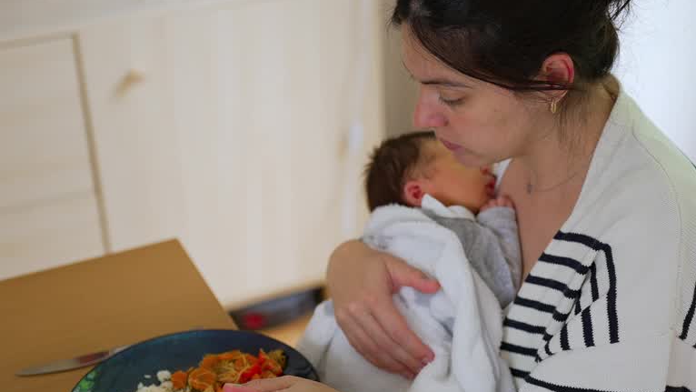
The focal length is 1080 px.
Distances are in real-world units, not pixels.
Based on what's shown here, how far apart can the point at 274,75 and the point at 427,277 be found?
1.45 m

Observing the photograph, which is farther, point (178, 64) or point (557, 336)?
point (178, 64)

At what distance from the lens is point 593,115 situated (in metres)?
1.26

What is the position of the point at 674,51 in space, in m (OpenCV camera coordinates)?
(0.79, -0.35, 2.60)

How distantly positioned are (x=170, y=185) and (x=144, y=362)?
4.73ft

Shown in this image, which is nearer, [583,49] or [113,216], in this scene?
[583,49]

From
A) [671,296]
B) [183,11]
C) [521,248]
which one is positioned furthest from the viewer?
[183,11]

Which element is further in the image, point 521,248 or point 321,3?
point 321,3

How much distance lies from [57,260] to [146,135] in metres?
0.39

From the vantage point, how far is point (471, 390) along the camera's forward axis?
121cm

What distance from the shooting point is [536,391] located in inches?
45.3

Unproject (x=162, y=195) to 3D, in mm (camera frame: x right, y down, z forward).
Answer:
(-463, -2, 2699)

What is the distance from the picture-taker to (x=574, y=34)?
1.14 metres

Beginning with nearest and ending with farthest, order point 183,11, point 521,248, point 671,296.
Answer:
point 671,296 → point 521,248 → point 183,11

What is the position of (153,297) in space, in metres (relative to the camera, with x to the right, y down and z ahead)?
(-0.27, 0.14, 1.47)

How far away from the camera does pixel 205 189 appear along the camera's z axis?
8.99 feet

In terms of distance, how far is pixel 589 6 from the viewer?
3.75ft

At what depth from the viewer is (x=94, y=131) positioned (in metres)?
2.58

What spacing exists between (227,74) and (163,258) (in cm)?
115

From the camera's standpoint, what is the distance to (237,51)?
264 centimetres

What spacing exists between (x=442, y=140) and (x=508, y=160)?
1.00ft

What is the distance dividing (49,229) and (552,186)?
166 cm

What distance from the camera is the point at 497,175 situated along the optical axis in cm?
153
